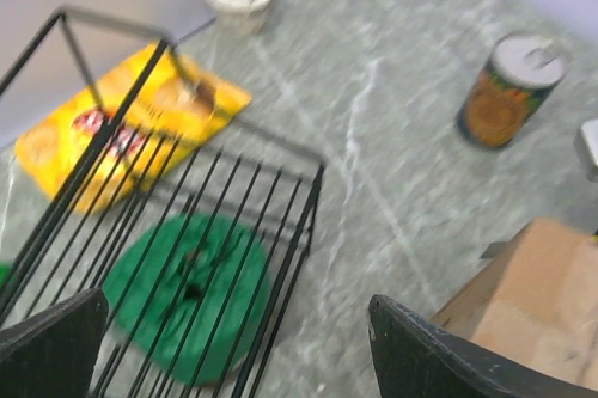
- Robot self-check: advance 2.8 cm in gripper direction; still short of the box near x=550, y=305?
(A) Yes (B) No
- A
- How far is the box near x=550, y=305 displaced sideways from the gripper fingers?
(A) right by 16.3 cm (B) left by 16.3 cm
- A
